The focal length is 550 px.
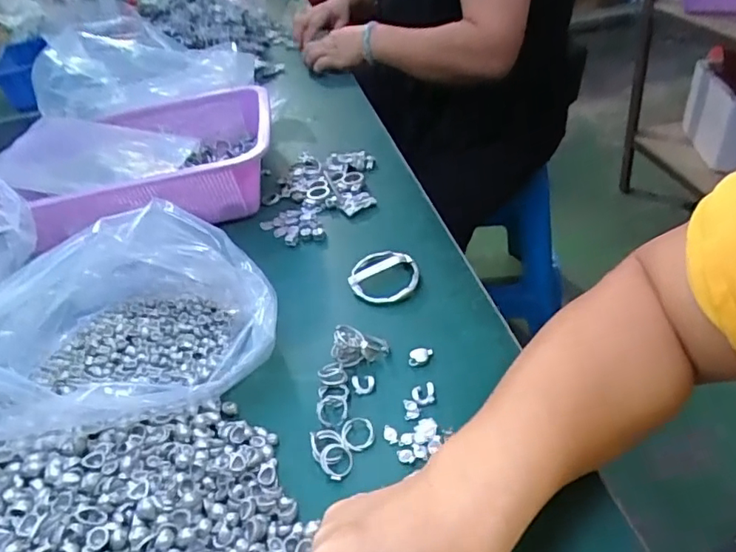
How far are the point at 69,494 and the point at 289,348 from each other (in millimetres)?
176

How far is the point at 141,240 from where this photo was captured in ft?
1.40

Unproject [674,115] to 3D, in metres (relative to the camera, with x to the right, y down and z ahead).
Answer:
(0.912, -0.476, 1.598)

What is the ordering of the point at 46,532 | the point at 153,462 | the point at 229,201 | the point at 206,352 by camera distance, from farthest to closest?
the point at 229,201 > the point at 206,352 > the point at 153,462 > the point at 46,532

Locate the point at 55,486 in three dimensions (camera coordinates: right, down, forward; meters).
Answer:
(-0.174, 0.117, 0.310)

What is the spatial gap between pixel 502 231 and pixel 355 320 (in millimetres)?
1101

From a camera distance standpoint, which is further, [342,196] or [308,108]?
[308,108]

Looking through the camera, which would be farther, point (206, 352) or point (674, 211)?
point (674, 211)

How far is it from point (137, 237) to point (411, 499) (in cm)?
29.6

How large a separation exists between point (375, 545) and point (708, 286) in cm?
19.6

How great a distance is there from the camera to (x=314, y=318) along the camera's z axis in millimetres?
457

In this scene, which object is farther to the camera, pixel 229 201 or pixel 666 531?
pixel 666 531

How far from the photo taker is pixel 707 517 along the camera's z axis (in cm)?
86.9

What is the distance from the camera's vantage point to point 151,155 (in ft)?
2.14

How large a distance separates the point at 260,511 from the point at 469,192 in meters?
0.66

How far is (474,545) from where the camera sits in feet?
0.75

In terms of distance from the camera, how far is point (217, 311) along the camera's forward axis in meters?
0.47

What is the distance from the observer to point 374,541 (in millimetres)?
227

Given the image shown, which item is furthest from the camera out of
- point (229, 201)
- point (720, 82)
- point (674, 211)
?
point (674, 211)

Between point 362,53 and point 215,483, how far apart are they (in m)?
0.67

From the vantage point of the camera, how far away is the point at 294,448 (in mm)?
360

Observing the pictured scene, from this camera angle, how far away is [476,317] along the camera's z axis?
0.42 meters

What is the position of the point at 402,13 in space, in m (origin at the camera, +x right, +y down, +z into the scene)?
(0.049, -0.371, 0.771)
